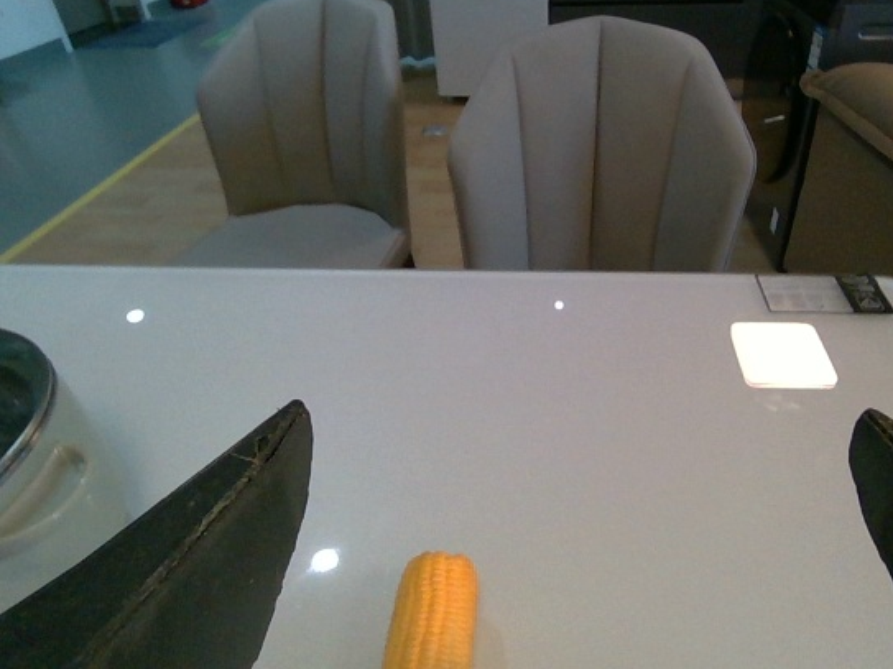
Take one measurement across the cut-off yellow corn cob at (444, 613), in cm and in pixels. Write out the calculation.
Real span ≈ 4.9 cm
Edges: (393, 608), (478, 617)
Span in pixels = √((478 − 393)² + (617 − 608)²) = 85 px
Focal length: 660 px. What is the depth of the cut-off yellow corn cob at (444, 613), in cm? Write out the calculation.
Depth = focal length × real span ÷ span in pixels = 660 × 4.9 ÷ 85 = 38.0 cm
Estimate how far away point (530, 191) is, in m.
1.03
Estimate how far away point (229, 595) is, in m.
0.08
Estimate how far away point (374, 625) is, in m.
0.41
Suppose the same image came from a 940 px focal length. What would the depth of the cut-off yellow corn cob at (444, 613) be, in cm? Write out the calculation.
Depth = focal length × real span ÷ span in pixels = 940 × 4.9 ÷ 85 = 54.2 cm
